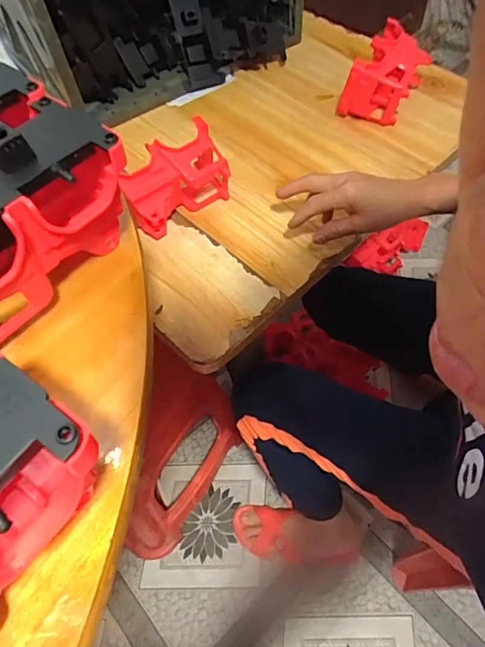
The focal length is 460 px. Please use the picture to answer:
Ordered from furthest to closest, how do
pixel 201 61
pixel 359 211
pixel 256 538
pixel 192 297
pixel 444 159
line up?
1. pixel 256 538
2. pixel 201 61
3. pixel 444 159
4. pixel 192 297
5. pixel 359 211

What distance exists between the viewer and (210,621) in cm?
82.0

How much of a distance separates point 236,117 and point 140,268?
0.49m

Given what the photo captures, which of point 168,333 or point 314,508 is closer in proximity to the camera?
point 168,333

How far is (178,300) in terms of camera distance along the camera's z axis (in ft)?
1.77

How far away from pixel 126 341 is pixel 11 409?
0.13m

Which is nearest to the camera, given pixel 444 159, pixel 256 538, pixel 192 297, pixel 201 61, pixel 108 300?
pixel 108 300

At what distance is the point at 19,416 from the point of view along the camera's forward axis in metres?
0.17

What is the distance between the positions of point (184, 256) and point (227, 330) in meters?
0.12

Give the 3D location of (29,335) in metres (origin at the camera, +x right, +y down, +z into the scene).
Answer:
(-0.140, 0.008, 0.302)

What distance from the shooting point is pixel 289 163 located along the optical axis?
65.5cm

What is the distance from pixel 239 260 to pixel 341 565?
2.065ft

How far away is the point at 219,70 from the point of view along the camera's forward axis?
764 mm

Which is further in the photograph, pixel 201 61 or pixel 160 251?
pixel 201 61

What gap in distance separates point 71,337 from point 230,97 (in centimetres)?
61.2

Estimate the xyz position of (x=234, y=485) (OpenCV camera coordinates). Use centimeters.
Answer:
(-1.7, 33.3, 94.6)

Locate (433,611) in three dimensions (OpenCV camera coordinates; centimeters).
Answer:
(33.4, 50.4, 80.5)

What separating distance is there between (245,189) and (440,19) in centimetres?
198.5

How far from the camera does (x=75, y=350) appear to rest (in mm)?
297

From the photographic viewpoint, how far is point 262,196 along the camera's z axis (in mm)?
624

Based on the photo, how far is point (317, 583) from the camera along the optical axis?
0.84 metres

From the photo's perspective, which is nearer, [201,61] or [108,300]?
[108,300]

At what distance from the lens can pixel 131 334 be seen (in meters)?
0.30
